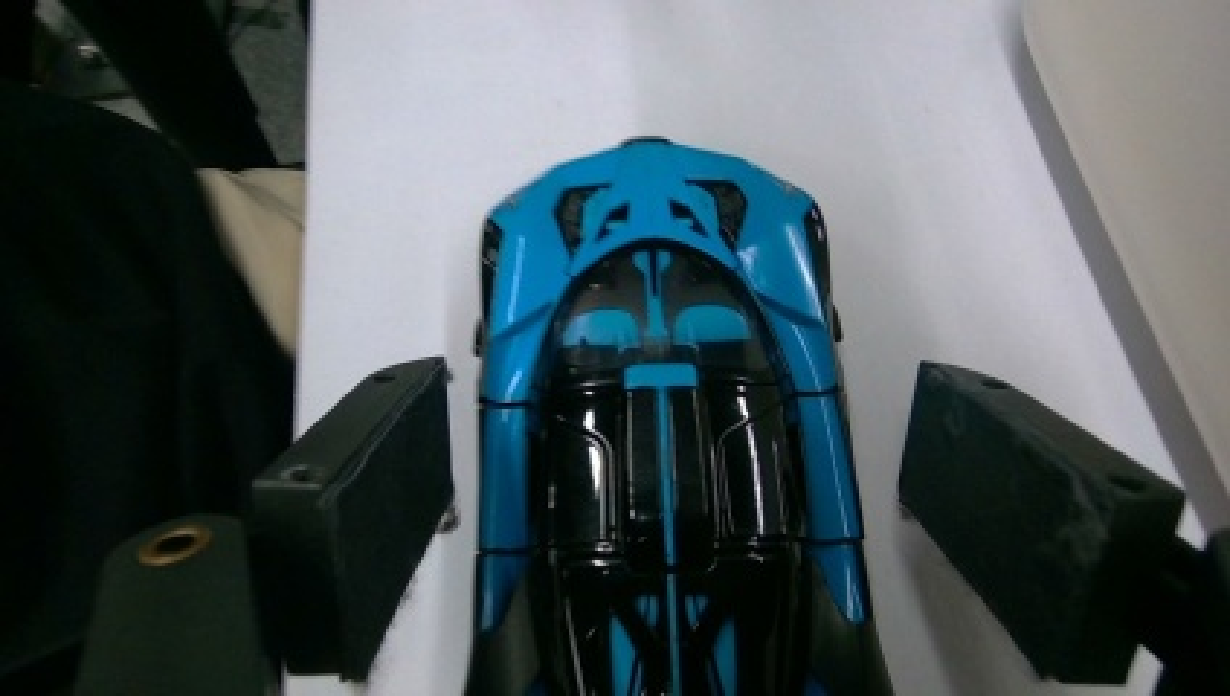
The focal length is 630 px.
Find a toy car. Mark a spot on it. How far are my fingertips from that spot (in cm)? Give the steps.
Where the fingertips would meet: pixel (663, 396), depth: about 11.2 cm
Toy car: pixel (671, 578), depth: about 7.4 cm
Forward = object depth - fingertip depth = 7.4 - 11.2 = -3.8 cm
Right of the fingertips: about -0.2 cm
Down from the fingertips: about 1.9 cm
Total distance = sqrt(forward^2 + right^2 + down^2) = sqrt((-3.8)^2 + (-0.2)^2 + 1.9^2) = 4.3 cm
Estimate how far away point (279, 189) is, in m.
0.281
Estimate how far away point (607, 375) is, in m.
0.089
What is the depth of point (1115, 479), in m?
0.064
